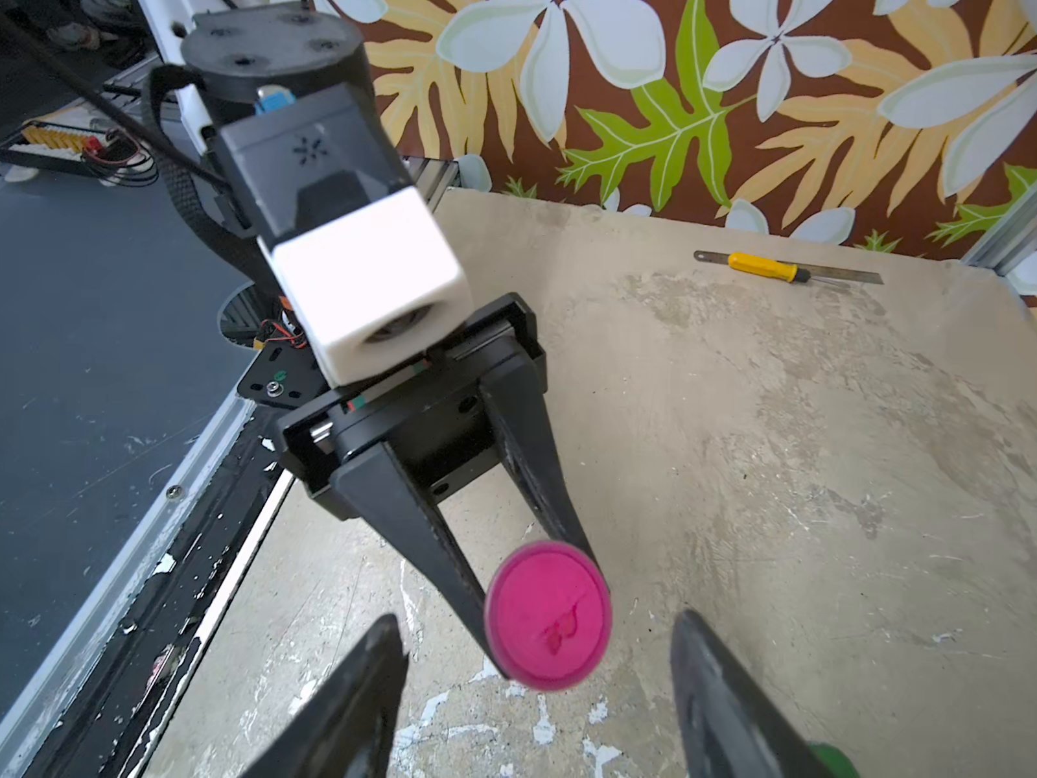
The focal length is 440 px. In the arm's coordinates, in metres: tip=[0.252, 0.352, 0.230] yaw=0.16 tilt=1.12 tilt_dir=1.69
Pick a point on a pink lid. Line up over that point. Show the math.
Pink lid: at (547, 598)
Going straight down, the gripper lands at: (532, 650)
Offset right in the picture ≈ 0.004 m
Offset up in the picture ≈ 0.011 m
Picture right, in the arm's axes = (cos(yaw), sin(yaw)) = (cos(0.16), sin(0.16)) = (0.987, 0.159)
Picture up, in the arm's axes = (-sin(yaw), cos(yaw)) = (-0.159, 0.987)
Move = offset right × picture right + offset up × picture up = 0.004 × (0.987, 0.159) + 0.011 × (-0.159, 0.987) = (0.002, 0.011) m
Target = tip + move = (0.252, 0.352) + (0.002, 0.011) = (0.254, 0.363) m
Length of the move = √(0.002² + 0.011²) = 0.011 m
Already lined up (within 0.02 m)? 0.011 < 0.02, so yes
